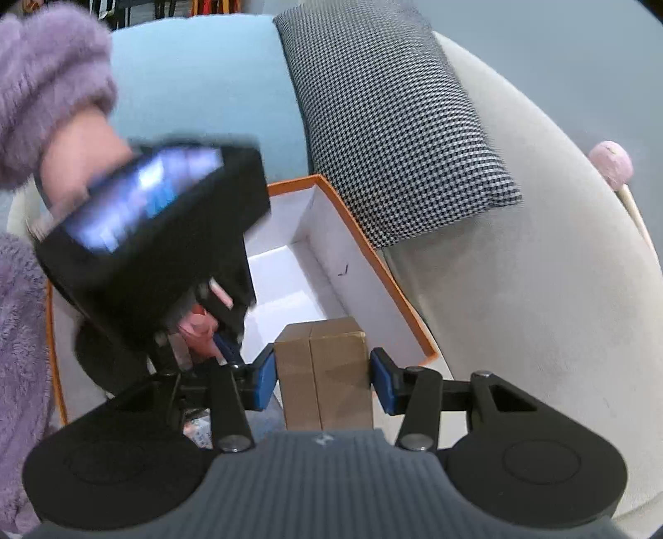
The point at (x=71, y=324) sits 10 inches from the camera.
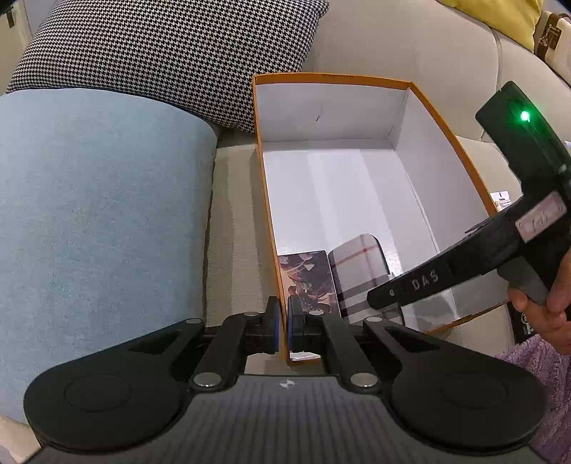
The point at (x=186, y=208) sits 9 inches from the camera.
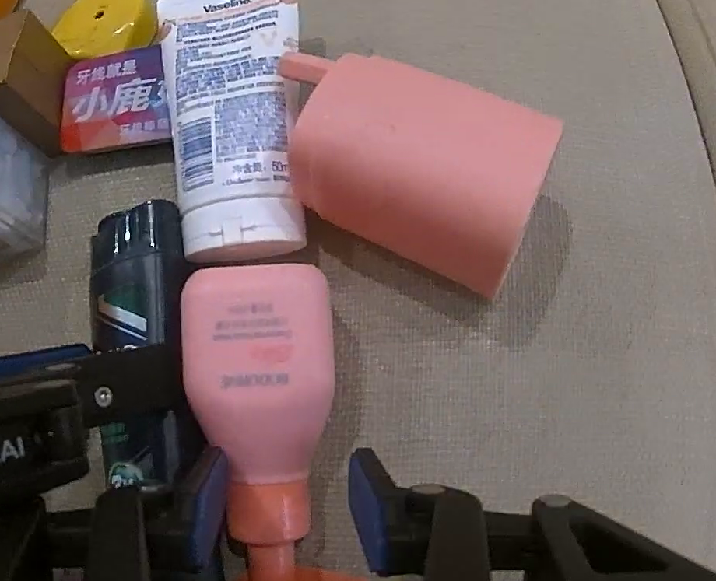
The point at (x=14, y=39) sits 7 inches from the camera.
